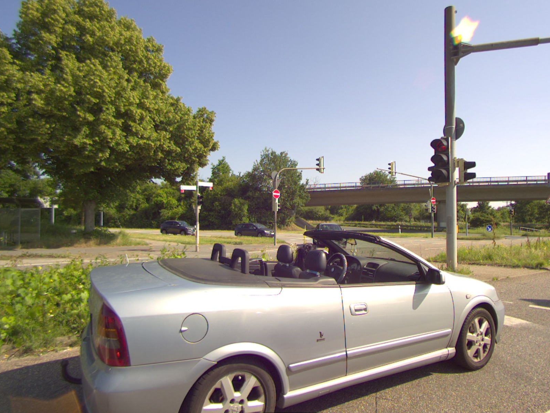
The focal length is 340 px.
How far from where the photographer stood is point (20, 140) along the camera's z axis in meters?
17.2

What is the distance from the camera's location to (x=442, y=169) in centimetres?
841

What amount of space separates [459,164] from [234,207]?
132ft

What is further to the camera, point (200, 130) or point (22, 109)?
point (200, 130)

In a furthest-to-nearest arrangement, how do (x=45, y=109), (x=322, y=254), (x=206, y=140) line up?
1. (x=206, y=140)
2. (x=45, y=109)
3. (x=322, y=254)

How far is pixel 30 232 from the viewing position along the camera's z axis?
21752 mm

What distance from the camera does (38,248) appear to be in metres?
15.5

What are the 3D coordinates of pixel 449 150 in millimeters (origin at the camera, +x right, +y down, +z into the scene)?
(4550, -1410, 8683)

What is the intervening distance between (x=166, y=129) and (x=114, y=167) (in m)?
4.56

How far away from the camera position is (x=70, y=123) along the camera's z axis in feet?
55.9

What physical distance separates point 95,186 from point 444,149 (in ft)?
65.6

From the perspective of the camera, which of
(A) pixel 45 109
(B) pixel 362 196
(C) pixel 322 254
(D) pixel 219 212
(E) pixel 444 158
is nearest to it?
(C) pixel 322 254

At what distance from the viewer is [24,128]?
57.6 feet

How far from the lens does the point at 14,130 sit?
17.6 meters

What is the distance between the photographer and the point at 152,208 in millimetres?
55719

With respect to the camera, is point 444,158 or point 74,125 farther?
point 74,125

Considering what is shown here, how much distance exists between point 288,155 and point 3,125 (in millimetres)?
38656

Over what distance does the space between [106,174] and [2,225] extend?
28.4 feet

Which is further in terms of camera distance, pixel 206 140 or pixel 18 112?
pixel 206 140

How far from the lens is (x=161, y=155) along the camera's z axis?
19.7 m

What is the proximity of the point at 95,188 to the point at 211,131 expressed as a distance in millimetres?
8029

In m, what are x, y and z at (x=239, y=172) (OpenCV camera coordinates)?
(-5.71, -5.24, 54.25)

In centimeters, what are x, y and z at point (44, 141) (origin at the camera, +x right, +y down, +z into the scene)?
(-1218, -331, 1833)
